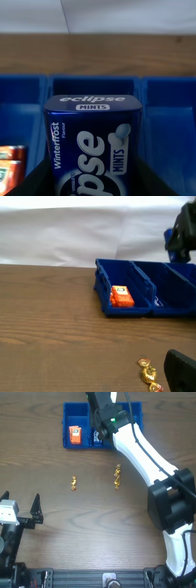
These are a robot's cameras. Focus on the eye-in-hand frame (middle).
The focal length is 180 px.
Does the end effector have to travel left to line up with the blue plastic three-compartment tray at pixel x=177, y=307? No.
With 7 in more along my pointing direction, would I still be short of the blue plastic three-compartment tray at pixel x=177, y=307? Yes.
